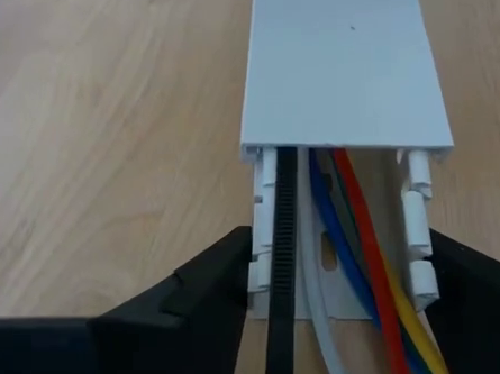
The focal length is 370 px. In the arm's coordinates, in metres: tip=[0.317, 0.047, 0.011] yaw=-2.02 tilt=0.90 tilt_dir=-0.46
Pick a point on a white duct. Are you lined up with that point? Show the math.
White duct: at (339, 64)
Going straight down, the gripper lands at: (336, 248)
Gap right in the image ≈ -0.001 m
Gap up in the image ≈ 0.036 m
Image right, in the arm's axes = (cos(yaw), sin(yaw)) = (cos(-2.02), sin(-2.02)) = (-0.434, -0.901)
Image up, in the arm's axes = (-sin(yaw), cos(yaw)) = (0.901, -0.434)
Move = gap right * image right + gap up * image up = -0.001 * (-0.434, -0.901) + 0.036 * (0.901, -0.434) = (0.033, -0.015) m
Goal = tip + move = (0.317, 0.047) + (0.033, -0.015) = (0.350, 0.032) m
Length of the move = sqrt(0.033^2 + (-0.015)^2) = 0.036 m
Lined up (within 0.02 m)? 0.036 >= 0.02, so no
